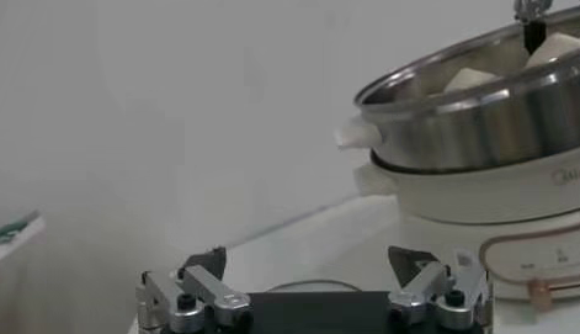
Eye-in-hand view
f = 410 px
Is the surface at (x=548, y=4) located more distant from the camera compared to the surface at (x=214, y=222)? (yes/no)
no
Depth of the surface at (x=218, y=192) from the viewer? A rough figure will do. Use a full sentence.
Looking through the camera, the surface at (x=218, y=192) is about 30 in away.
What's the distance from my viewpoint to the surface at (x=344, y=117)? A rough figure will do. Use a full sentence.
The z-distance from the camera to the surface at (x=344, y=117) is 30 in.
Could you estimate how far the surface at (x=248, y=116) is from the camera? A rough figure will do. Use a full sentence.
Measured from the camera, the surface at (x=248, y=116) is 29 in away.
